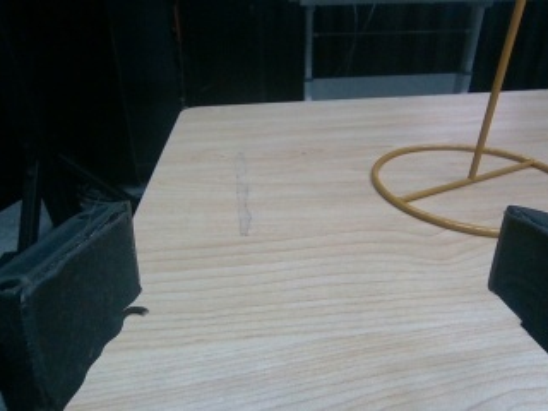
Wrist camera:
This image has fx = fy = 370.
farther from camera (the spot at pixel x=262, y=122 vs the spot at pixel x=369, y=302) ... the spot at pixel x=262, y=122
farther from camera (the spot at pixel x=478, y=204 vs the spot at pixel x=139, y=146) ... the spot at pixel x=139, y=146
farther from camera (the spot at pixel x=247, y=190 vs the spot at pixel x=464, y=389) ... the spot at pixel x=247, y=190
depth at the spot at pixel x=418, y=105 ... 52 centimetres
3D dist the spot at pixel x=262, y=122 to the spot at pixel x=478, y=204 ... 28 centimetres
